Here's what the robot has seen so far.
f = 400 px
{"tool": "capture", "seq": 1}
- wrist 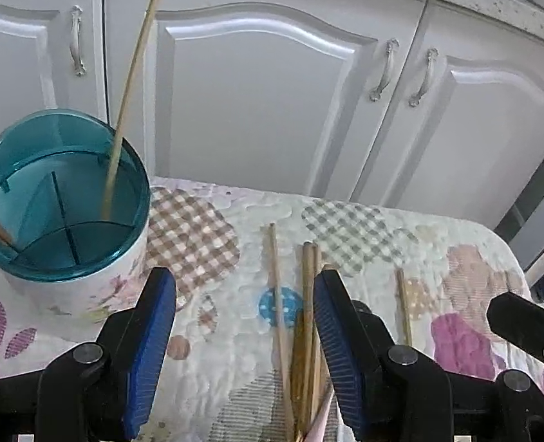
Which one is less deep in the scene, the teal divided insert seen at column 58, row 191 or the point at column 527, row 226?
teal divided insert seen at column 58, row 191
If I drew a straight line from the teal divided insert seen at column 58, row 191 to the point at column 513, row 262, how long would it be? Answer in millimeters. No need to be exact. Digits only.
497
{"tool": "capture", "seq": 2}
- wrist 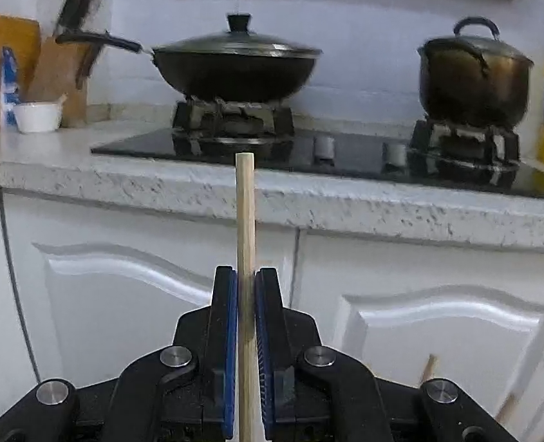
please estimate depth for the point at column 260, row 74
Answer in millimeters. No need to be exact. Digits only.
617
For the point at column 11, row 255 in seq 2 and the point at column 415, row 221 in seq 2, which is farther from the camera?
point at column 11, row 255 in seq 2
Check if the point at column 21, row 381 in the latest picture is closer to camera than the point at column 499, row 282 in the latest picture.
no
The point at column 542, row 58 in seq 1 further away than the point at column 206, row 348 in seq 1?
yes
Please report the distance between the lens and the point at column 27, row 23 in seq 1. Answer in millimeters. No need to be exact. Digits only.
420
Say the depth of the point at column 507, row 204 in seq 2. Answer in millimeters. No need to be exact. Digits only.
408
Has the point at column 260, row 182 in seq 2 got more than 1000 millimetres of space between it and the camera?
no
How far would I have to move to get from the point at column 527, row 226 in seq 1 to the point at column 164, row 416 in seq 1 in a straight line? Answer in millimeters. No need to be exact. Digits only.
912
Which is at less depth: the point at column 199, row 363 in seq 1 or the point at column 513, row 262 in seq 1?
point at column 199, row 363 in seq 1
